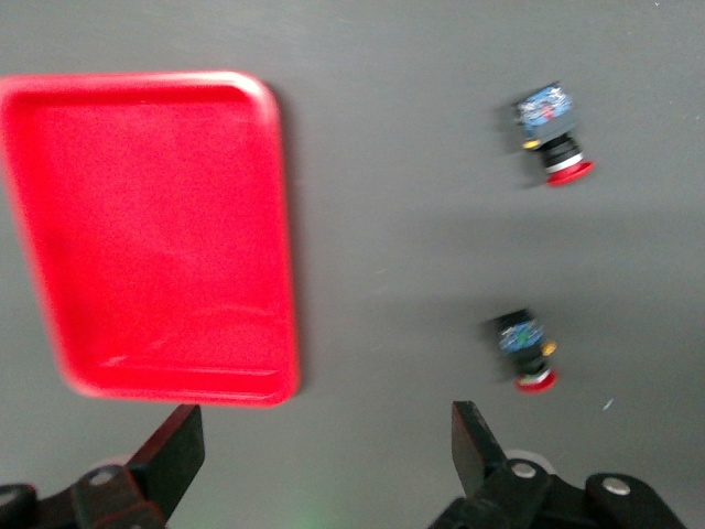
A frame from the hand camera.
1. depth check: the surface at x=420, y=30 beyond the red tray at x=155, y=231? (Y/N)
N
2. Estimate the distance from the camera to the surface at x=129, y=185. Measure in meters. Answer in a sentence.
The surface at x=129, y=185 sits about 0.418 metres away.
3. Tell me the distance between the camera and the surface at x=567, y=165. Measure in meters. Tell me briefly.
Somewhere near 0.347 metres.
4. Identify whichever of the surface at x=212, y=98 and the surface at x=9, y=306 lies farther from the camera. Tell me briefly.
the surface at x=9, y=306
5. Work out how far the surface at x=430, y=413 is from the camera's viewpoint. Measure in meters. Answer in a sentence.
The depth is 0.470 metres.
